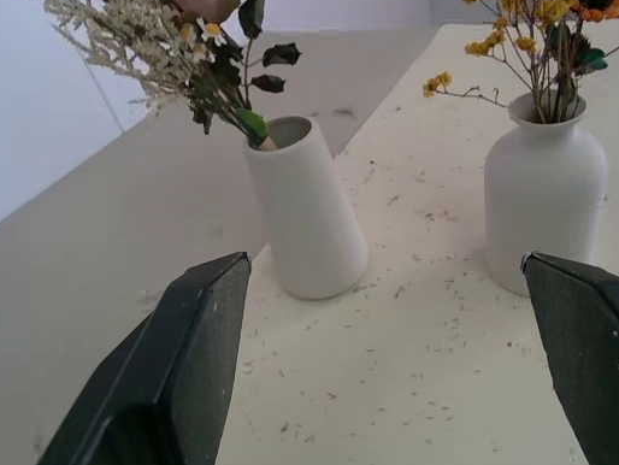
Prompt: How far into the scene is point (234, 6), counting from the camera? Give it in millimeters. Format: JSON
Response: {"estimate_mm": 278}

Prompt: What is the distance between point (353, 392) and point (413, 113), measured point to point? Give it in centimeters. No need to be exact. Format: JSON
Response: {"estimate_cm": 37}

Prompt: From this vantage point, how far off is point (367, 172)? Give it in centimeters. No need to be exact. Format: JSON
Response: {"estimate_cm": 51}

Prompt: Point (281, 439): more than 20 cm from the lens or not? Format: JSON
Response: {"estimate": true}

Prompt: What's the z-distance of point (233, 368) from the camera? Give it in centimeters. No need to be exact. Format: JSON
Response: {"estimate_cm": 9}

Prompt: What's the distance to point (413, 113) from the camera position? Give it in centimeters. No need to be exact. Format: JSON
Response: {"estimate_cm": 58}

